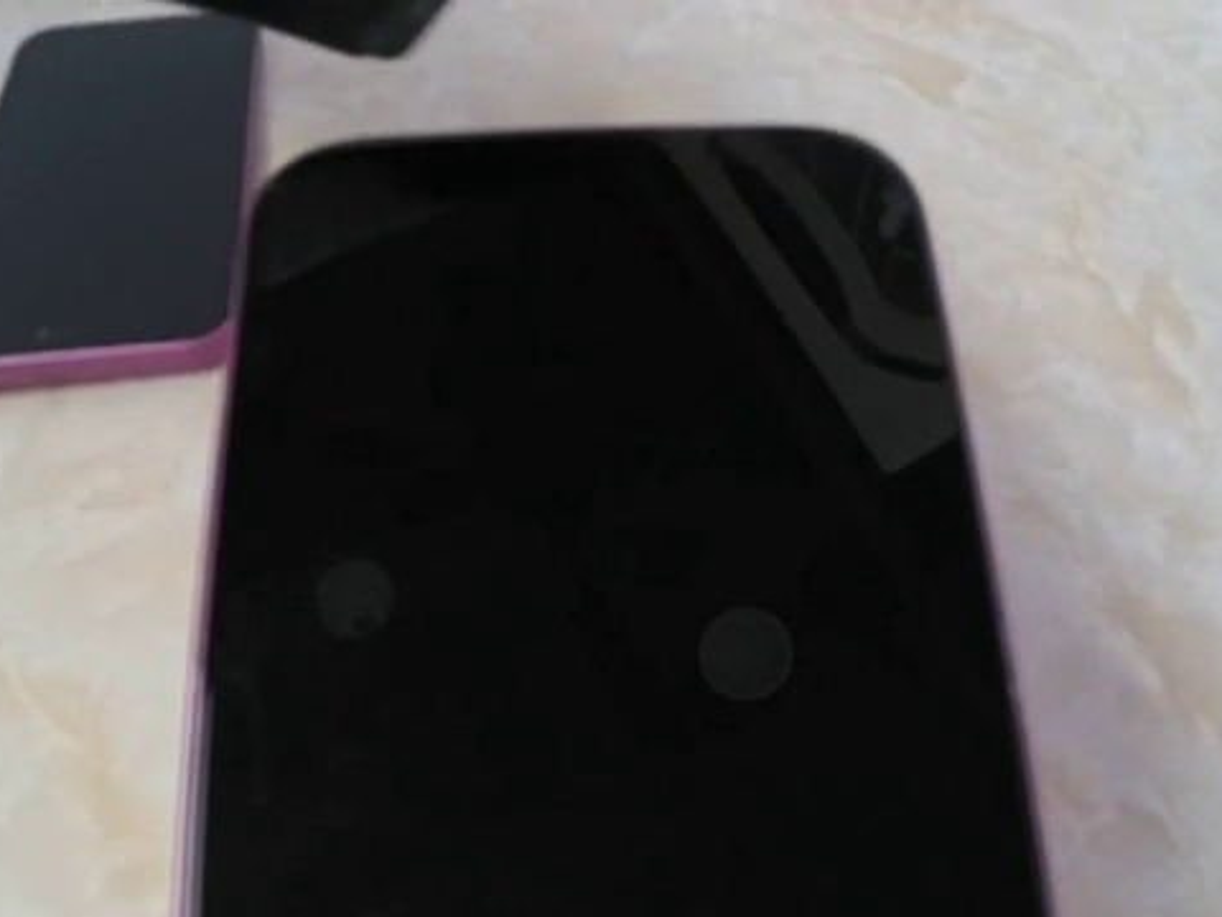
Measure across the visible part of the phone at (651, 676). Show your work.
Actual size ~ 6.7 cm
Edge pixels: (199, 676), (1006, 676)
Size in pixels = 1006 - 199 = 807 px
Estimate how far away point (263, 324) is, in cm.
12.0
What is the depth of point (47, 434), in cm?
25.9
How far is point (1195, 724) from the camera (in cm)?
23.7
